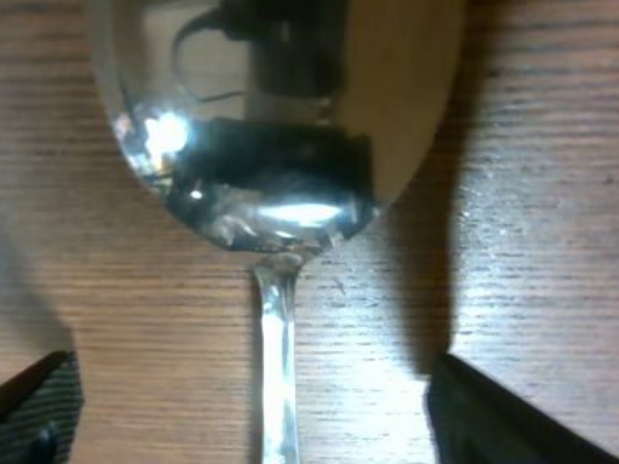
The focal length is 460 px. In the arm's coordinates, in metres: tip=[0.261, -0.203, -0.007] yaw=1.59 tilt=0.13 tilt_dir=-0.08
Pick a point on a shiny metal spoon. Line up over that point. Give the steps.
Shiny metal spoon: pixel (275, 52)
Where the gripper would land: (247, 360)
Offset right in the image ≈ 0.003 m
Offset up in the image ≈ 0.067 m
Image right, in the arm's axes = (cos(yaw), sin(yaw)) = (cos(1.59), sin(1.59)) = (-0.019, 1.000)
Image up, in the arm's axes = (-sin(yaw), cos(yaw)) = (-1.000, -0.019)
Move = offset right · image right + offset up · image up = 0.003 · (-0.019, 1.000) + 0.067 · (-1.000, -0.019) = (-0.067, 0.002) m
Goal = tip + move = (0.261, -0.203) + (-0.067, 0.002) = (0.194, -0.201) m
Length of the move = √((-0.067)² + 0.002²) = 0.067 m
Lined up before the move (within 0.02 m)? 0.067 ≥ 0.02, so no
